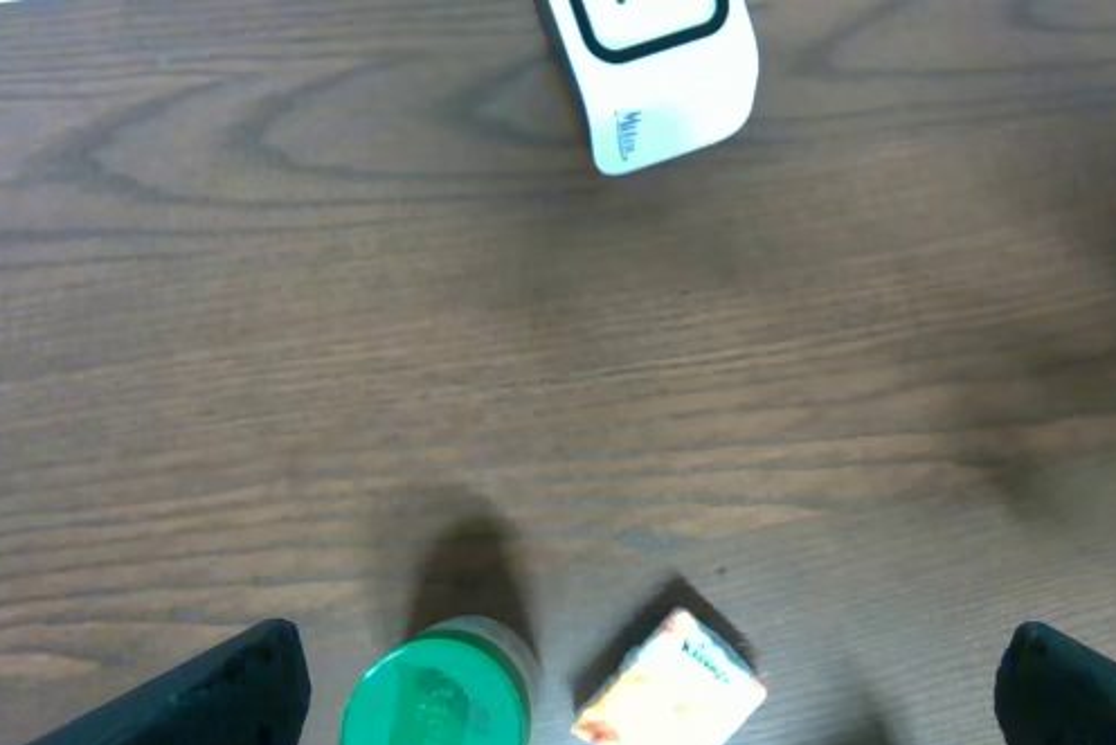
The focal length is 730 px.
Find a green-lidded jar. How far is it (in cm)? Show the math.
Pixel: (444, 698)
Endpoints: (345, 713), (532, 713)
Size in the image = 532 − 345 = 187 px
Actual size ≈ 6.5 cm
Distance = focal length × actual size ÷ size in the image = 730 × 6.5 ÷ 187 = 25.4 cm
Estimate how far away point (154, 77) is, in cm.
38.3
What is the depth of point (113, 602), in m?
0.334
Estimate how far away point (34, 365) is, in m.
0.351
